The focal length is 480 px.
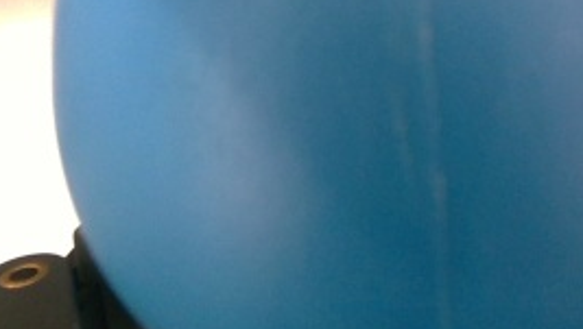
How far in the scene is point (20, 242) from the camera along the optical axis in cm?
21.4

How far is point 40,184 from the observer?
230 mm

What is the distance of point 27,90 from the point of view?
26.7 cm

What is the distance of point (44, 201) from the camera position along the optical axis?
0.224 metres

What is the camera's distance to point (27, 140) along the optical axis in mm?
246
